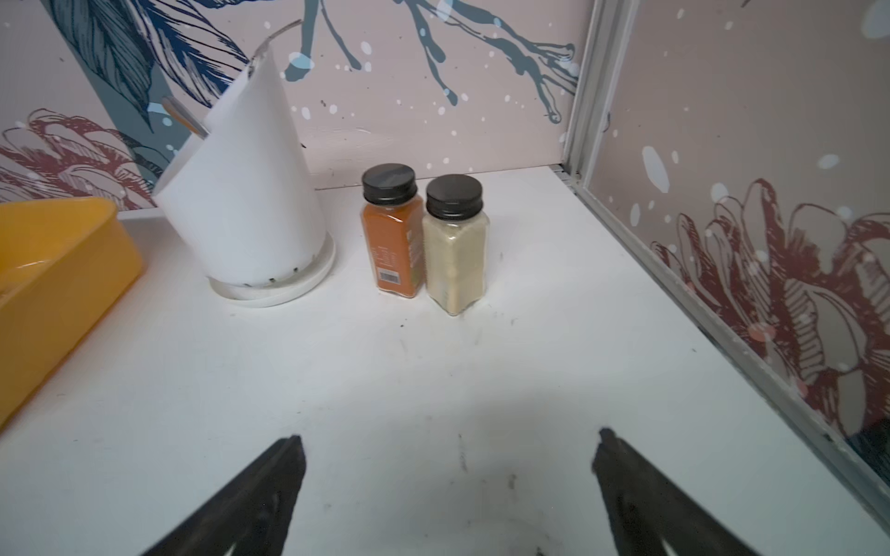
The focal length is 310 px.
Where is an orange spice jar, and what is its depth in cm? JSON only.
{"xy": [392, 235], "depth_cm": 25.9}
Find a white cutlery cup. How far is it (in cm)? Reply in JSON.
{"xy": [250, 206], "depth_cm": 24.9}
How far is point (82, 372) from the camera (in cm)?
24.4
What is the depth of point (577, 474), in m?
0.197
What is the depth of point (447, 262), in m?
0.249
